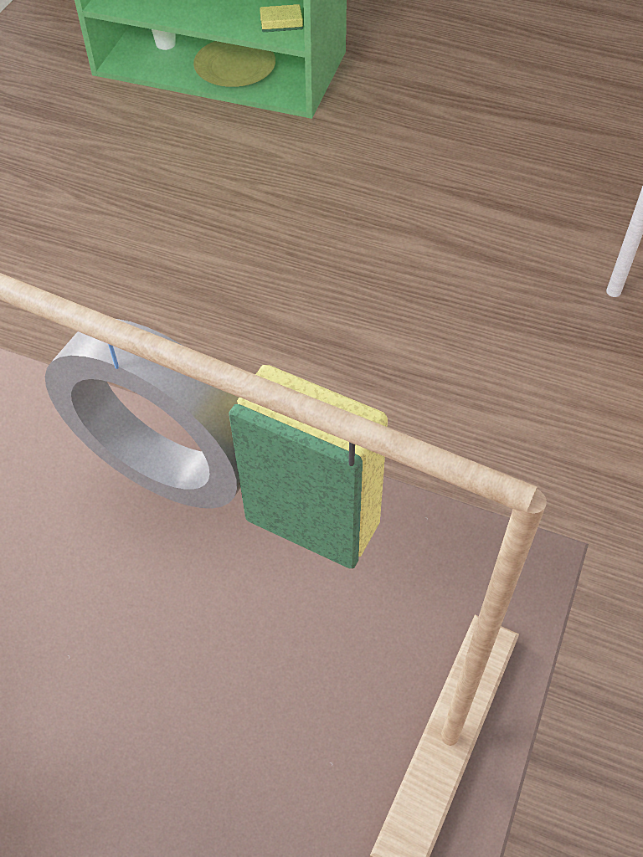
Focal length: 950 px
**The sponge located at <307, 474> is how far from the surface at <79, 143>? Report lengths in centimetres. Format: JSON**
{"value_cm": 191.7}

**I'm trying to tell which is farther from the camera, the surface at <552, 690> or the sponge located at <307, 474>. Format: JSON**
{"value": "surface at <552, 690>"}

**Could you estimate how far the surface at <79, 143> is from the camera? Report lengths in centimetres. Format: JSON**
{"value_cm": 212.1}

